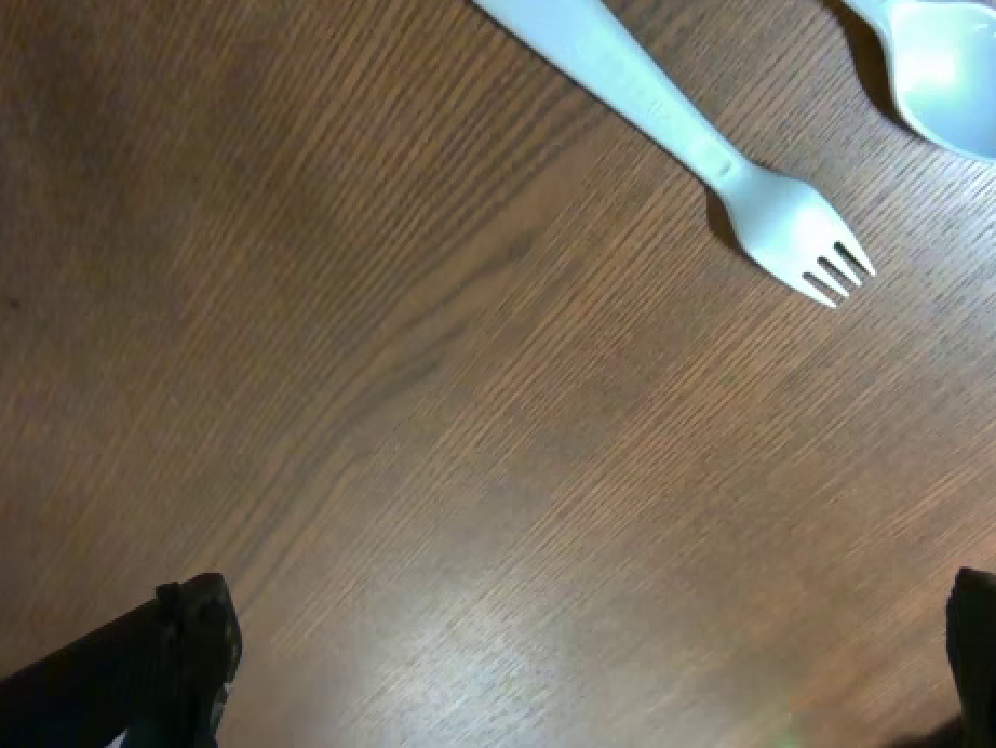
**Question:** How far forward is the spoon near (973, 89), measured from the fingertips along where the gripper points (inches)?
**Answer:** Roughly 5 in ahead of the tips.

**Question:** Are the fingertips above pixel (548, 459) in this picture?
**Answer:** No.

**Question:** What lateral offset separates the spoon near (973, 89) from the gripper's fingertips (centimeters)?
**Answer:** 11 cm right, roughly.

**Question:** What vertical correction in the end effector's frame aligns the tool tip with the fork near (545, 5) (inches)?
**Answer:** The gripper should go 3 in up.

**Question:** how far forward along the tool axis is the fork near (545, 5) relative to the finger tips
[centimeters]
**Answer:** 13 cm.

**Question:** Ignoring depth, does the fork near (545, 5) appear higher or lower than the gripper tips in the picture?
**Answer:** In the picture, the fork near (545, 5) appears higher than the gripper tips.

